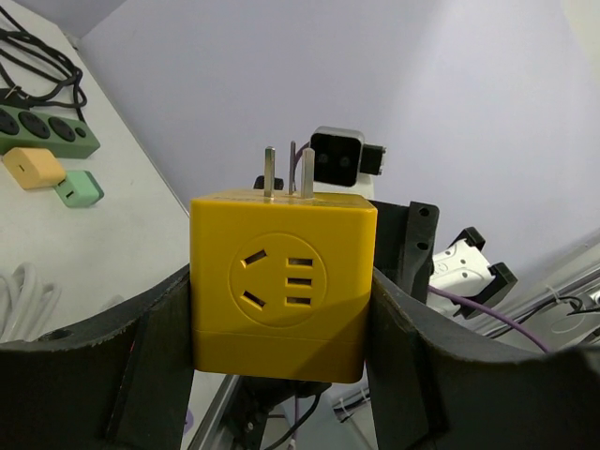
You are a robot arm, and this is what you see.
Estimate the true distance between point column 395, row 361 and point column 508, row 381. 5 cm
how far is it point column 177, row 105 to point column 430, row 68 54 cm
Taking point column 189, row 373 as the closer one, how much farther is point column 519, row 200? 65 cm
Depth order question: does point column 395, row 361 come after point column 430, row 68 going away from the camera? Yes or no? no
